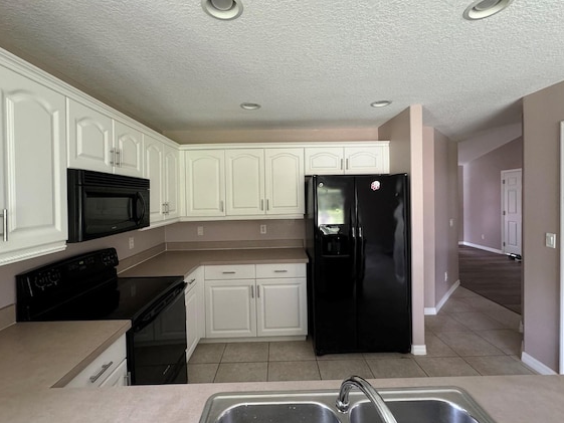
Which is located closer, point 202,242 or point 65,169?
point 65,169

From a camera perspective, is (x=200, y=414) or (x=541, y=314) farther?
(x=541, y=314)

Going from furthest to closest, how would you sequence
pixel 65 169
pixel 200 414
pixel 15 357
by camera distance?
pixel 65 169
pixel 15 357
pixel 200 414

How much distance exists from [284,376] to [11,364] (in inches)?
72.7

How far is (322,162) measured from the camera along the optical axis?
3.00 m

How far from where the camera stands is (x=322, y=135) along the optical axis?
10.9 feet

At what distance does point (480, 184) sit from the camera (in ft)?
23.3

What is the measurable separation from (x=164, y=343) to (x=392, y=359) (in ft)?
6.72

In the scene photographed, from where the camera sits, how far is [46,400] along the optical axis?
2.88 feet

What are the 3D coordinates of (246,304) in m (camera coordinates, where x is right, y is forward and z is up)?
(-0.37, 2.79, -0.97)

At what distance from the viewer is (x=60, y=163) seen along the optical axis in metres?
1.30

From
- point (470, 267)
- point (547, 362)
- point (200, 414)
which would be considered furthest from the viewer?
point (470, 267)

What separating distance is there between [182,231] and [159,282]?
1.33 metres

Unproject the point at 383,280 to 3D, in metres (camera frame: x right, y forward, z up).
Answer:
(0.96, 2.52, -0.65)

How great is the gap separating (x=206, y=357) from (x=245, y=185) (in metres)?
1.79

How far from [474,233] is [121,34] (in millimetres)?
9032

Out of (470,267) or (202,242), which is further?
(470,267)

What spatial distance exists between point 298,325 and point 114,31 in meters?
2.79

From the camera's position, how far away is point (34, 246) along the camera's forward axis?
3.80ft

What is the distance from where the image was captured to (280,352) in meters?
2.67

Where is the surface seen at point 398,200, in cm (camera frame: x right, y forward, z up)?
(109, 246, 11)

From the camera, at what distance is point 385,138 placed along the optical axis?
3.10 metres

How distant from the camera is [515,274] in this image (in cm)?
500
